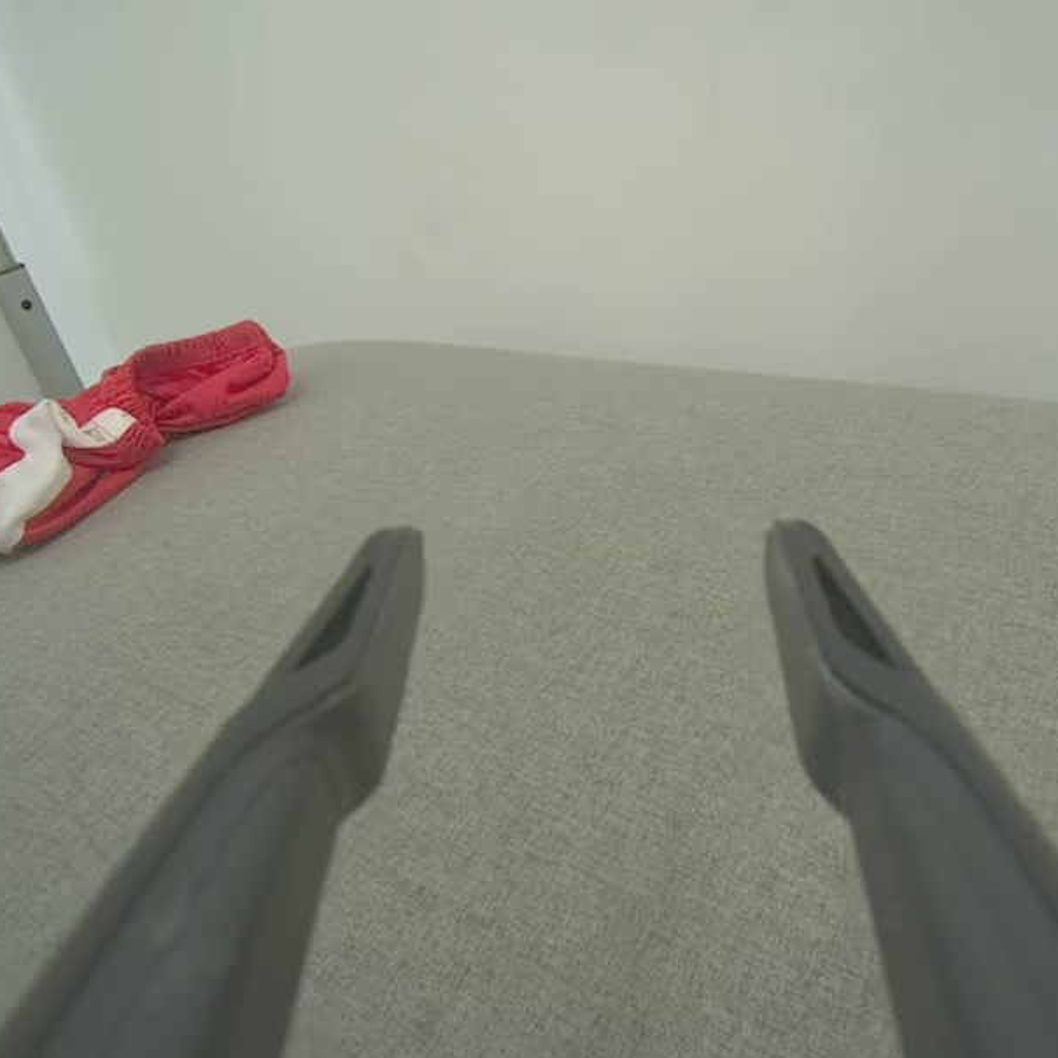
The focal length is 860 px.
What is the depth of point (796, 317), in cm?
58.8
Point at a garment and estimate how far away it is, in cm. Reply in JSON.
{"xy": [11, 475], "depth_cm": 38.9}
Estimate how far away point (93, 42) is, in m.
0.82
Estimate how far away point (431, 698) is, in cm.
25.6
